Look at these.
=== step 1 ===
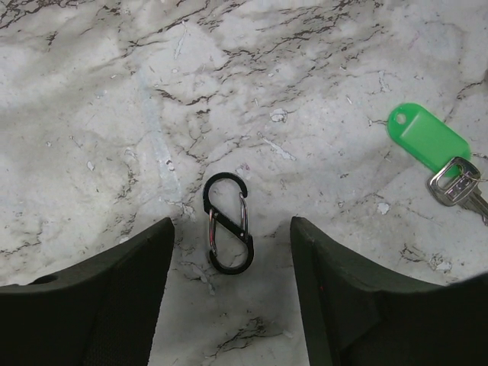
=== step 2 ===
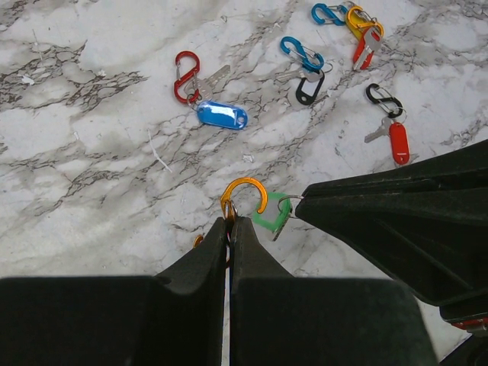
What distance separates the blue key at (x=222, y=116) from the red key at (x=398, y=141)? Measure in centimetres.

~20.5 cm.

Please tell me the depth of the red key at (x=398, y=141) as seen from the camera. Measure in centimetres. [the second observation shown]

~33.8 cm.

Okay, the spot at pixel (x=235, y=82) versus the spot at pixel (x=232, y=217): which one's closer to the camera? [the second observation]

The spot at pixel (x=232, y=217).

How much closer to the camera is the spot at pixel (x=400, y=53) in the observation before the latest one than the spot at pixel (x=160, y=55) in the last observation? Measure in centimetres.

11.7 cm.

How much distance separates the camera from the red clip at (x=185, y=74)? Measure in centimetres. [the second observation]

~27.1 cm.

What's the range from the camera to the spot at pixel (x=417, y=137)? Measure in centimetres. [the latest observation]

~35.1 cm.

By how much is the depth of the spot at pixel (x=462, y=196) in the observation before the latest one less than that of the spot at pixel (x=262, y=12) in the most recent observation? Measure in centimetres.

15.8 cm.

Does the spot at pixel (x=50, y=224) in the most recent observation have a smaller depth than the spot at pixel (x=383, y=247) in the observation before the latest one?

No.

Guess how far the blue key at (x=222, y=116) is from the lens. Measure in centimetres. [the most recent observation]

~27.8 cm.

